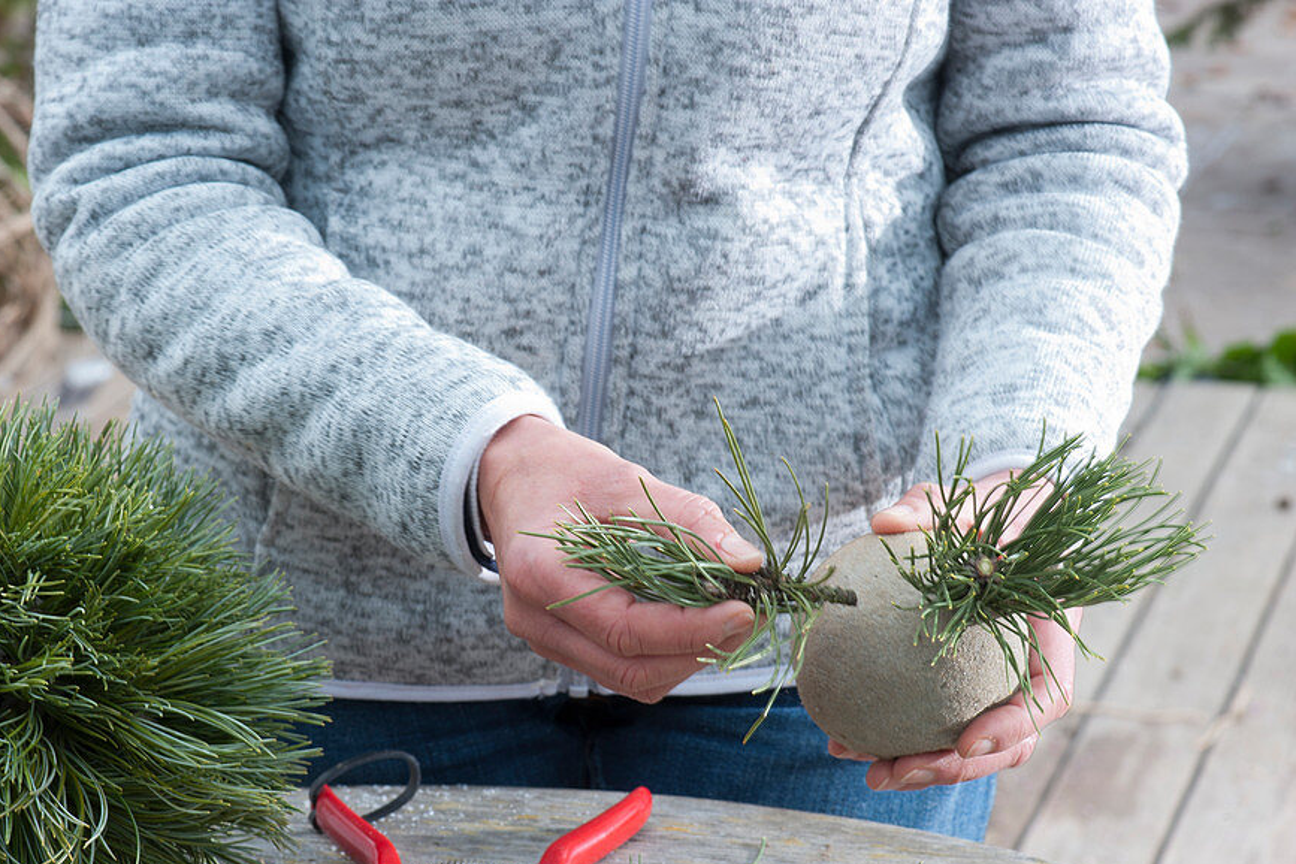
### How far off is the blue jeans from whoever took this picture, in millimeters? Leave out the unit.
1235

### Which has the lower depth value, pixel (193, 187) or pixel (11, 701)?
pixel (11, 701)

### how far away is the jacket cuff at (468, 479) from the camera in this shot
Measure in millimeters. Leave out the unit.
1003

